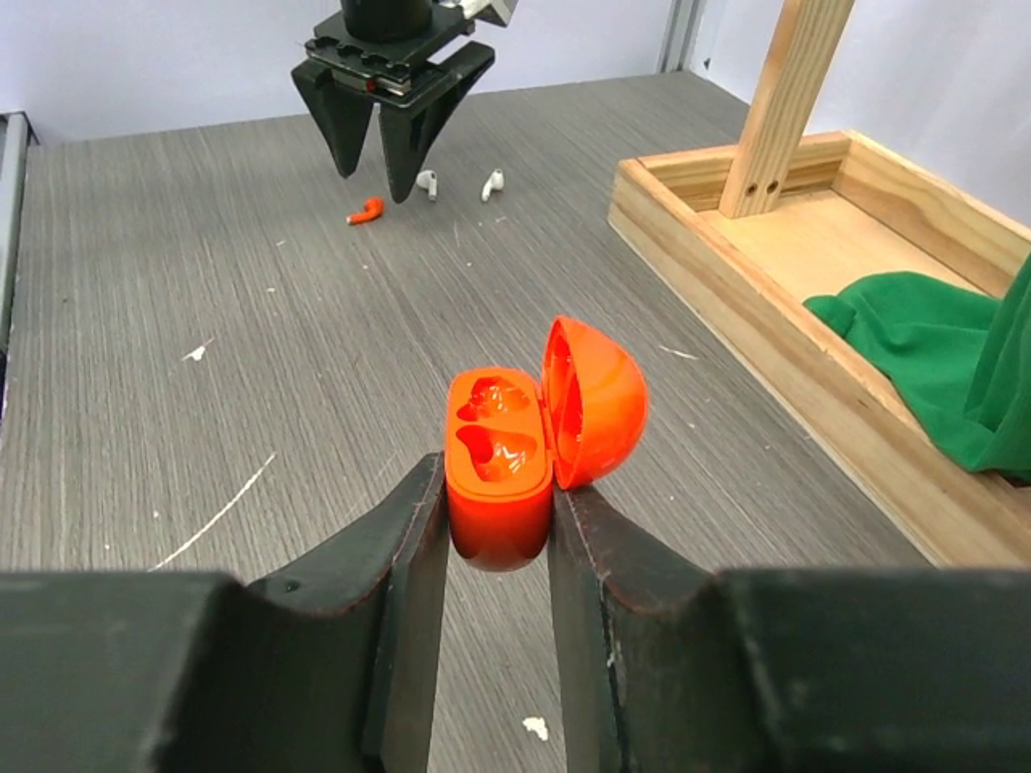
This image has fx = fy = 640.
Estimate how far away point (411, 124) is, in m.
0.401
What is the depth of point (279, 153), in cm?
54.7
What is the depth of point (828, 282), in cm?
45.5
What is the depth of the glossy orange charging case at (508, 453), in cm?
12.1
